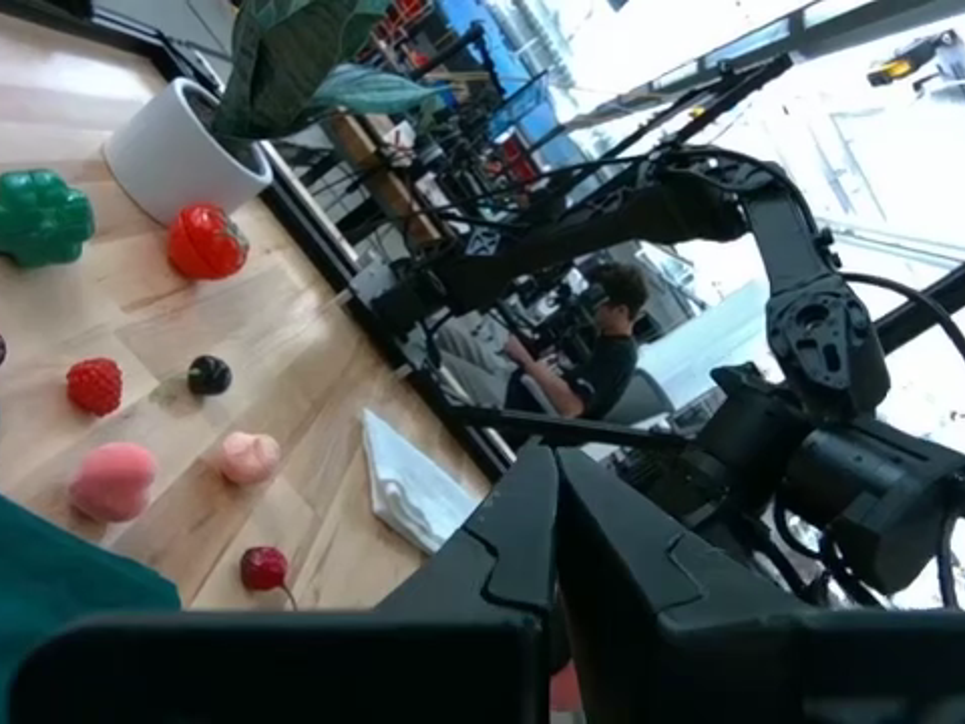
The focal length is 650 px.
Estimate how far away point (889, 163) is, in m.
3.375
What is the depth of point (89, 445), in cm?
30.0
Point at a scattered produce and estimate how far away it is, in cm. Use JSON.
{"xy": [113, 483], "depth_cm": 27.1}
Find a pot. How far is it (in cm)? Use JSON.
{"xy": [179, 139], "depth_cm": 45.9}
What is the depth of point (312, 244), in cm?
74.7
